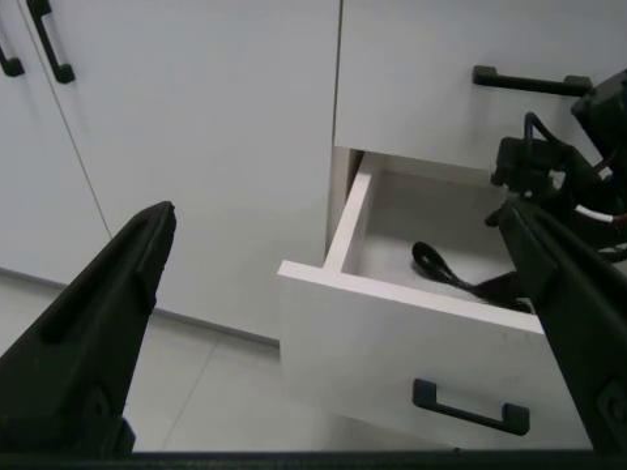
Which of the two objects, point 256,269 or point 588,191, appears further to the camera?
point 256,269

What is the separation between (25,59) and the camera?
1.729ft

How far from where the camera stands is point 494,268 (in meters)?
0.588

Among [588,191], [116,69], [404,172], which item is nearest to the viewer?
[588,191]

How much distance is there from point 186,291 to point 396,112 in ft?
1.540

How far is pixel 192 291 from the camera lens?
0.726 meters

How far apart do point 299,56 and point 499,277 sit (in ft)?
1.154

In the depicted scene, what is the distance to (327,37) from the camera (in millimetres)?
425

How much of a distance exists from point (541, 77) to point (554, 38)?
0.034 meters

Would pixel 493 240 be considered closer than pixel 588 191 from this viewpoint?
No

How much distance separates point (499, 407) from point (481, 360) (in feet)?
0.281

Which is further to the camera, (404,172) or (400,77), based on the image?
(404,172)

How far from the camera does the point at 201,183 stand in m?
0.577

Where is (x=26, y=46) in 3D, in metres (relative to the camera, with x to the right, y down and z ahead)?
(-0.348, -0.229, 0.515)

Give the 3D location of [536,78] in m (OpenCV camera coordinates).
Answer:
(0.208, -0.146, 0.404)

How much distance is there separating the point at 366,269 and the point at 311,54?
0.925 feet

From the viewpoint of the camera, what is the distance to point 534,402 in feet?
1.265

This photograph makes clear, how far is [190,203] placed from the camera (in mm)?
604

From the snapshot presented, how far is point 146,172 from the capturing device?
590mm

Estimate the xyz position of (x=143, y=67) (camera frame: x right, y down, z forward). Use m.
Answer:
(-0.198, -0.194, 0.493)

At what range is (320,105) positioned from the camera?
0.471 metres

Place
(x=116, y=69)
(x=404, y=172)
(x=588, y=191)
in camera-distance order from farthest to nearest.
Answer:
1. (x=404, y=172)
2. (x=116, y=69)
3. (x=588, y=191)

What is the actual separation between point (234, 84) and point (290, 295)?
264 mm
